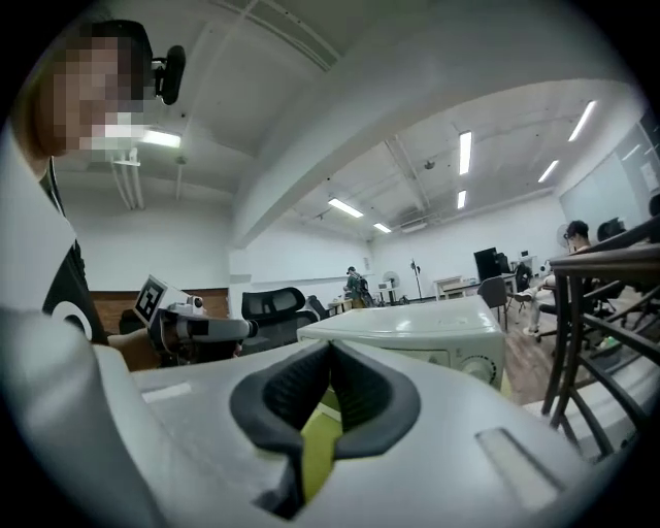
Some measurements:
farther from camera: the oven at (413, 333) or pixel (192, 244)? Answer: Pixel (192, 244), it's more distant.
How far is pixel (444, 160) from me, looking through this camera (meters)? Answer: Its depth is about 2.901 m.
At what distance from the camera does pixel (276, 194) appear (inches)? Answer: That's 64.1 in.
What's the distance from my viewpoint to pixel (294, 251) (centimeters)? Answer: Estimated at 372.1 cm.
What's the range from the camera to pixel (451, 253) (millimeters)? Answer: About 4608 mm from the camera.
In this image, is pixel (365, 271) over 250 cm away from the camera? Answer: yes
